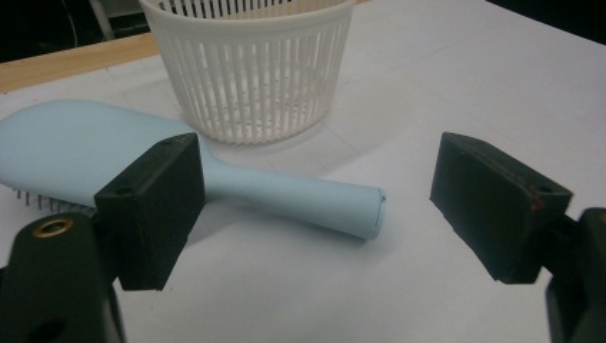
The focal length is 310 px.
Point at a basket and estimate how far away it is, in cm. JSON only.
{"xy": [250, 52], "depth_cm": 17.5}
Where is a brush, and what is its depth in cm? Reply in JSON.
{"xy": [72, 140], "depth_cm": 16.9}
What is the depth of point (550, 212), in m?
0.069
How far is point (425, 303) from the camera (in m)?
0.166
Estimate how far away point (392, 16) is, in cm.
42.8
